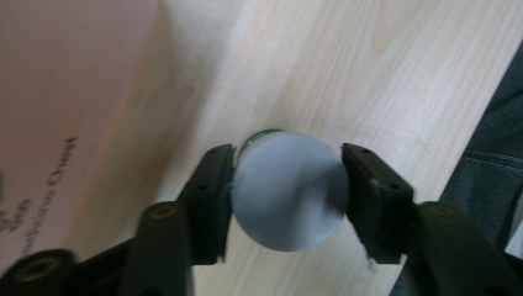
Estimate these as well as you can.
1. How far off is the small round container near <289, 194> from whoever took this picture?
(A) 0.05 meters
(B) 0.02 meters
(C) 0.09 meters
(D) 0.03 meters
(C) 0.09 meters
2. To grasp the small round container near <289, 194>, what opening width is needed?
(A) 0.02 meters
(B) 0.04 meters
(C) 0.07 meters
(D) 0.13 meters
(B) 0.04 meters
